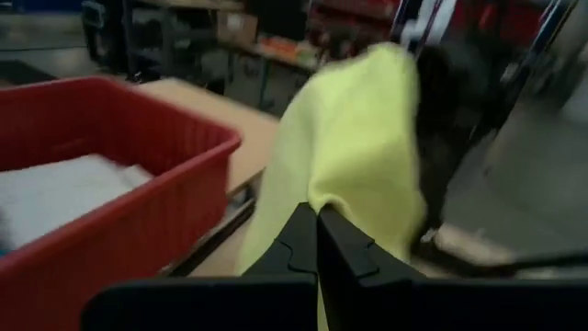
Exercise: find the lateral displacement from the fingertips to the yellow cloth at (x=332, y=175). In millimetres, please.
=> right 5 millimeters
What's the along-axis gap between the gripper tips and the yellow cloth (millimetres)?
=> 20 millimeters
